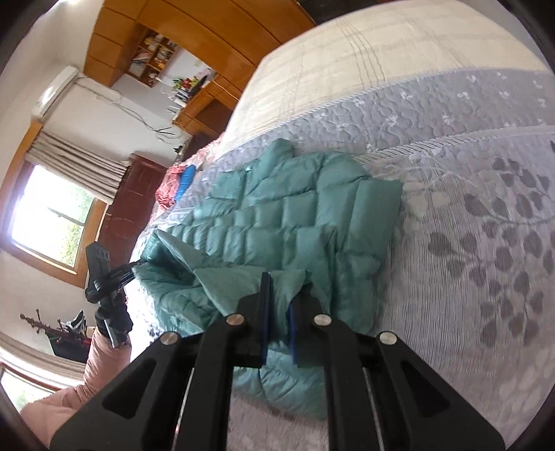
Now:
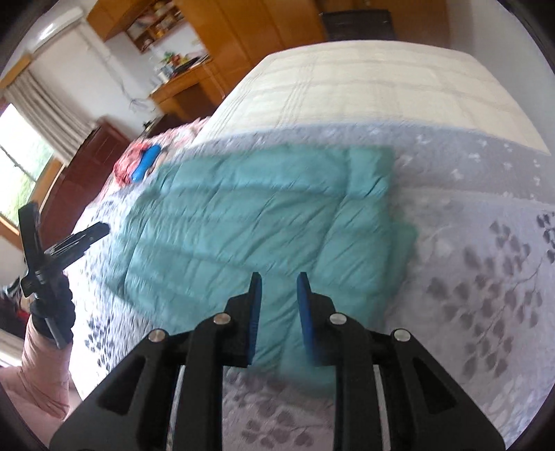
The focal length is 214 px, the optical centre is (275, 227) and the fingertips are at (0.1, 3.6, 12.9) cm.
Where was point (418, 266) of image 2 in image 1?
[416, 222]
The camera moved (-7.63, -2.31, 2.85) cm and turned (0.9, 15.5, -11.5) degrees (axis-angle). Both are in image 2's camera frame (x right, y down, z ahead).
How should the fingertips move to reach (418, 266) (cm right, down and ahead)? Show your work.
Match in image 1: (416, 222)
Lens distortion: too large to triangulate
Depth by eye ≈ 21.4 cm
Right of the camera ≈ 17.5 cm
Down from the camera ≈ 4.8 cm
Offset = (right, down, depth) - fingertips = (17.5, 4.8, 21.4) - (0.1, 3.6, 12.9) = (17.4, 1.2, 8.5) cm
Between the fingers? no
